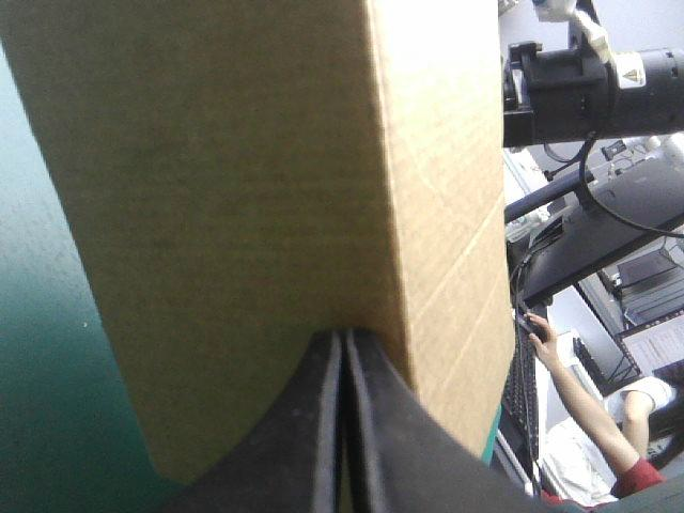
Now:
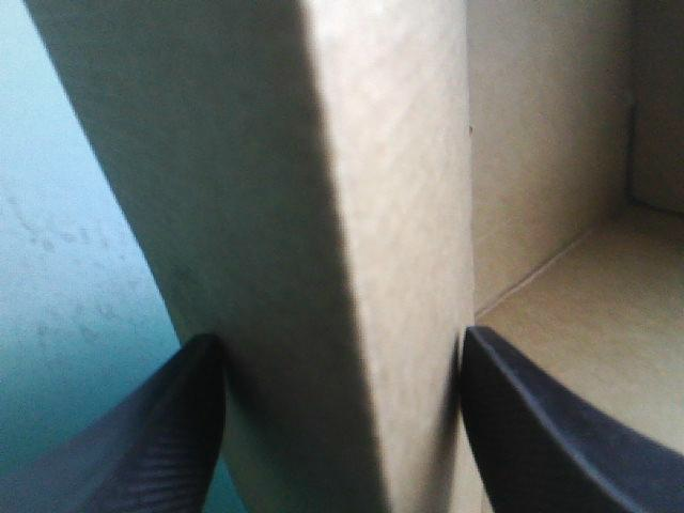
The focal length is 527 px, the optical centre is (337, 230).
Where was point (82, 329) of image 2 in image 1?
out of view
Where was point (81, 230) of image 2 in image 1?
out of view
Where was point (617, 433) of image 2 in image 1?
on the gripper
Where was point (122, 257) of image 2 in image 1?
out of view
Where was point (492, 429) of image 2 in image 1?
on the gripper
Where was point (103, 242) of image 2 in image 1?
out of view
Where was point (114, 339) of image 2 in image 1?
out of view
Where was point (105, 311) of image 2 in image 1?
out of view
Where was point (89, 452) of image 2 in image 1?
on the gripper
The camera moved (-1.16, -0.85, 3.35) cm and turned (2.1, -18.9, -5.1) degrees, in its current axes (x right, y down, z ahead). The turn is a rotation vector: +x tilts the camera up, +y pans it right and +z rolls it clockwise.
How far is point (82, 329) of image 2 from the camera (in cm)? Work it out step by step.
Match in image 1: out of view, so can't triangulate
Depth by eye ≈ 27.8 cm
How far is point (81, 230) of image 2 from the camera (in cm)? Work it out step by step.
Match in image 1: out of view, so can't triangulate
Depth by eye ≈ 30.3 cm
